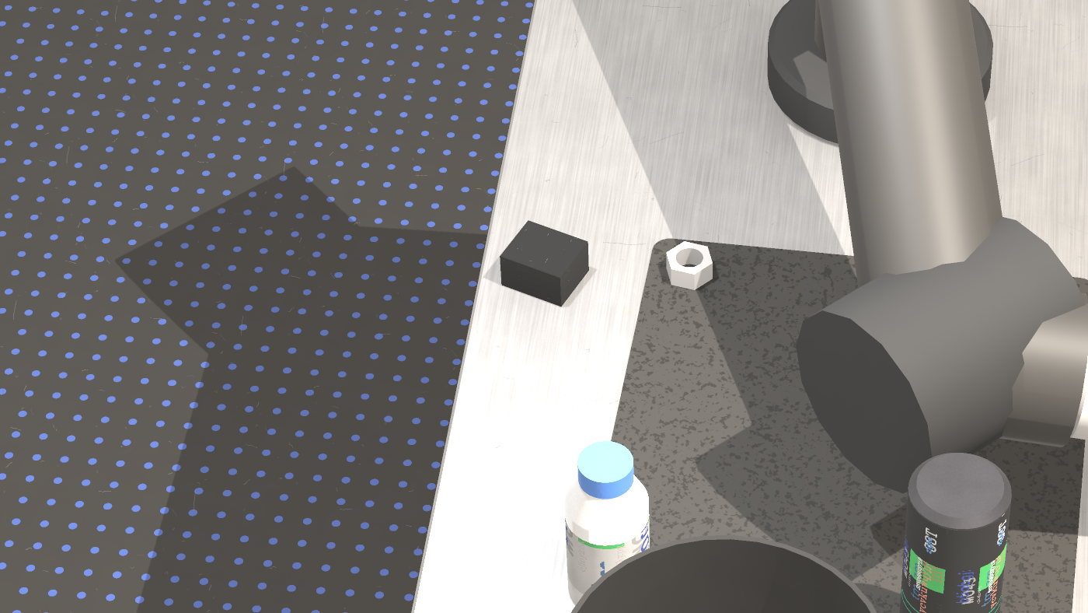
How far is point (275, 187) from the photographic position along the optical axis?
3179mm

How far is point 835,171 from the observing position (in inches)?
80.46

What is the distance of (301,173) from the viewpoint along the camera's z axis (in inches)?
125.68

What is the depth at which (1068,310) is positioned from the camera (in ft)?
5.682

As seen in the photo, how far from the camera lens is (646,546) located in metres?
1.772

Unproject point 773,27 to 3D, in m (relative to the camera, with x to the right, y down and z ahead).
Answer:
(0.148, -0.179, 2.093)

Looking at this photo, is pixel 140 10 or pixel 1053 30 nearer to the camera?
pixel 1053 30

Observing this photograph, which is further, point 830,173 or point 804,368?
point 830,173

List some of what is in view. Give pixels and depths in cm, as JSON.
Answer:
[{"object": "bottle", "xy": [603, 515], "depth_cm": 173.9}, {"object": "block", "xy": [544, 263], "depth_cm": 195.7}]

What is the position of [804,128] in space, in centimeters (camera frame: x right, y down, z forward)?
(16.6, -11.3, 206.6)

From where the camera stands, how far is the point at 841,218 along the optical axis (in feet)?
6.604

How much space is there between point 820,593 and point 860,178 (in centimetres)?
23.1

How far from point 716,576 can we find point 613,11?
0.555m

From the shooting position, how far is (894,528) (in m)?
1.831

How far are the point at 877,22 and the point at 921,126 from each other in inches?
2.59

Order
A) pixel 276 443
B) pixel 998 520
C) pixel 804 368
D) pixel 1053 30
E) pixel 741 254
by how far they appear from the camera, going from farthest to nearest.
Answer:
pixel 276 443 → pixel 1053 30 → pixel 741 254 → pixel 804 368 → pixel 998 520

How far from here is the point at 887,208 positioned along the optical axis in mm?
1749

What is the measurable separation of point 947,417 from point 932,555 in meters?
0.074
